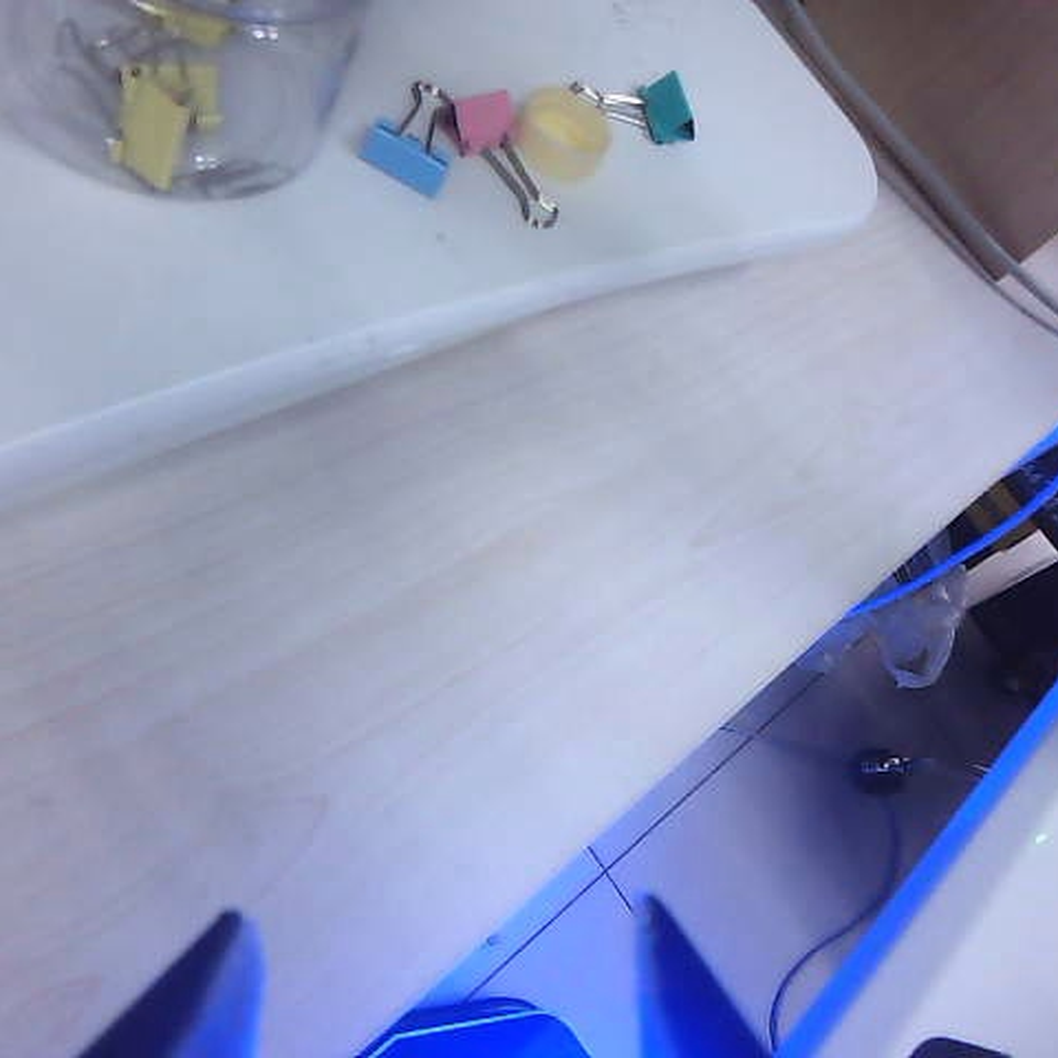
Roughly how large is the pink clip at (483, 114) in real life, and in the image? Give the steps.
Physical size ≈ 1.7 cm
Edges: (480, 94), (489, 149)
Apparent size = sqrt((489 - 480)^2 + (149 - 94)^2) = 56 px
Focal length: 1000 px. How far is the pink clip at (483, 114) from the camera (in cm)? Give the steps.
Depth = focal length * physical size / apparent size = 1000 * 1.7 / 56 = 30.4 cm
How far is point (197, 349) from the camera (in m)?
0.25
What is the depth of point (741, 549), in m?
0.39
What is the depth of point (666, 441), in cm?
40.0
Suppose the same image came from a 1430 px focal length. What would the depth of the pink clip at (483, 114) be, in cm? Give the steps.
Depth = focal length * physical size / apparent size = 1430 * 1.7 / 56 = 43.4 cm
